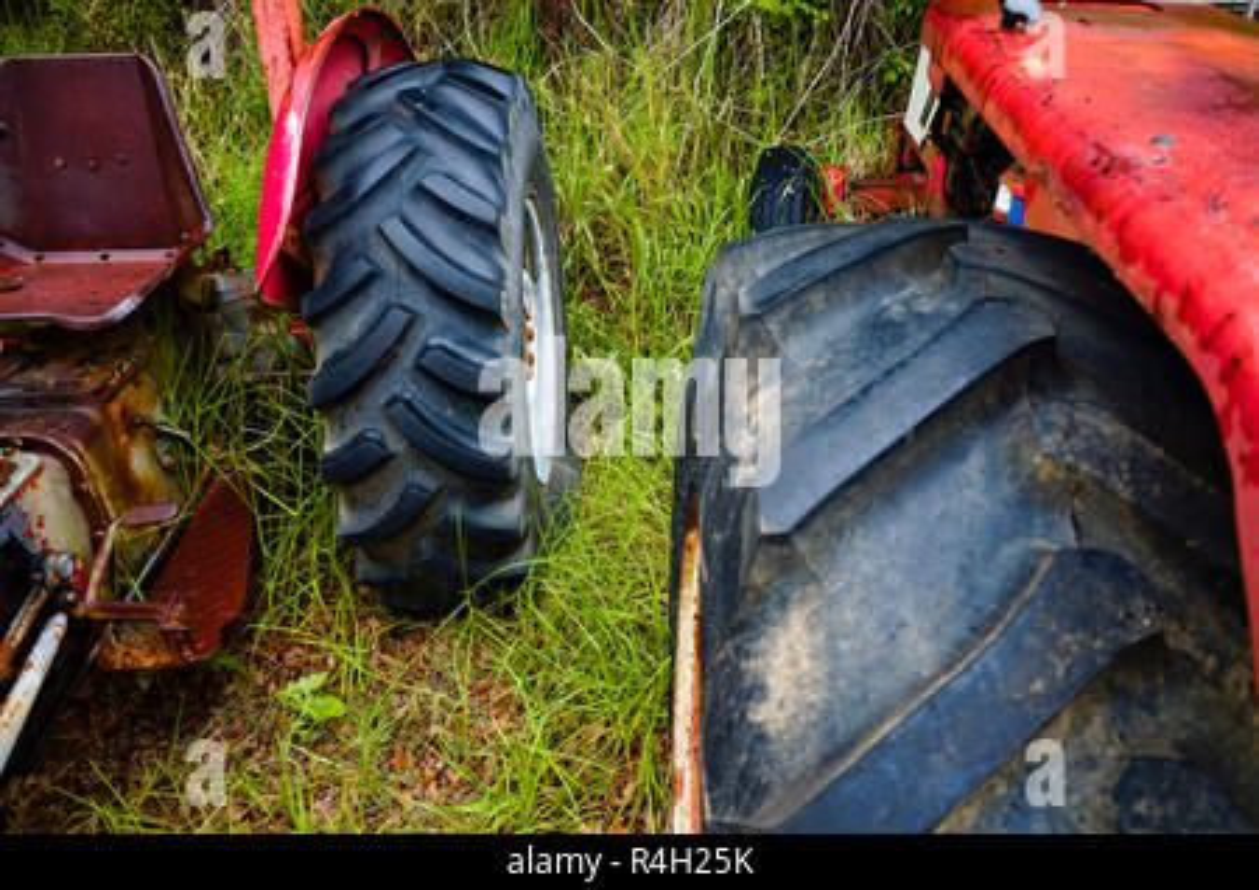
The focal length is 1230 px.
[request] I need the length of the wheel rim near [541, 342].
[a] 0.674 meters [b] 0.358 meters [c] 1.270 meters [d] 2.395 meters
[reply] [a] 0.674 meters
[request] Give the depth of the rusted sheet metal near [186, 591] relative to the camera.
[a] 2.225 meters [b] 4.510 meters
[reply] [a] 2.225 meters
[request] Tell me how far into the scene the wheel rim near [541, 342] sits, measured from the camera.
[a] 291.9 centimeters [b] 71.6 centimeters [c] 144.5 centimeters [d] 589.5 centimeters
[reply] [a] 291.9 centimeters
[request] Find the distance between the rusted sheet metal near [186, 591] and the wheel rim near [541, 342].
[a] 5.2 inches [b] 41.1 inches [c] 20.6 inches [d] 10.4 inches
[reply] [b] 41.1 inches
